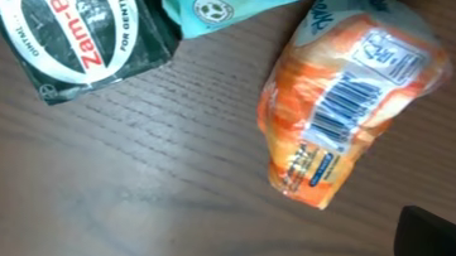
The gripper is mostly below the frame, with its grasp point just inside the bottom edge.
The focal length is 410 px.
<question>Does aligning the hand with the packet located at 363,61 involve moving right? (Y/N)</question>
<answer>Y</answer>
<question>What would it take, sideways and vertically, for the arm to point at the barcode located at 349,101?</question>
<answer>Right by 55 mm, then up by 19 mm</answer>
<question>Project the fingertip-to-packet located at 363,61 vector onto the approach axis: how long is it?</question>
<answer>44 mm</answer>
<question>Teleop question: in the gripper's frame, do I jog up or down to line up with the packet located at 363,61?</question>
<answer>Up</answer>
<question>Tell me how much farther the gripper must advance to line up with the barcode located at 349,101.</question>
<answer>45 mm</answer>
